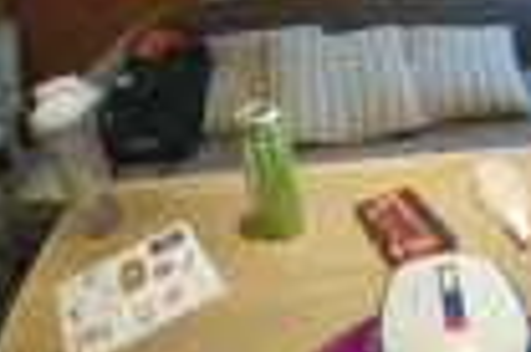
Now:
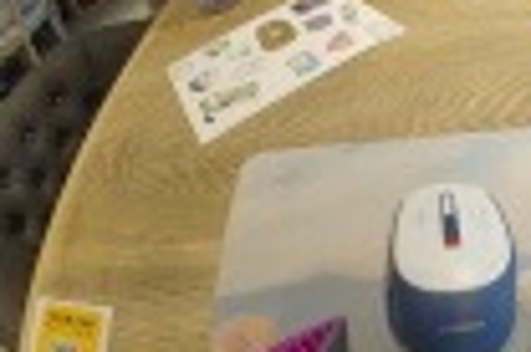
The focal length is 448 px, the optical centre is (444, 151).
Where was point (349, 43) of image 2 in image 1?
[181, 298]
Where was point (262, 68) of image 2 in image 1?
[117, 310]
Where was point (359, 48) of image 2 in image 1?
[186, 306]
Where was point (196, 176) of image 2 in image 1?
out of view
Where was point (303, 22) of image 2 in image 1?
[153, 267]
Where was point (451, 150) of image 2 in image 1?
out of view
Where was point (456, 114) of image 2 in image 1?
out of view
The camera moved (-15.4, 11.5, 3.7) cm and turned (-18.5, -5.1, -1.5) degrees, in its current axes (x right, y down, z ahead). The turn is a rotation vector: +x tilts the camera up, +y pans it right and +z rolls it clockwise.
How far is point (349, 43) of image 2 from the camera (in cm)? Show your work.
Same point in image 1: (181, 298)
Lens distortion: too large to triangulate
Depth ~ 41.1 cm
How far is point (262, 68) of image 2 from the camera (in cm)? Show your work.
Same point in image 1: (117, 310)
Lens distortion: too large to triangulate
Depth ~ 39.2 cm
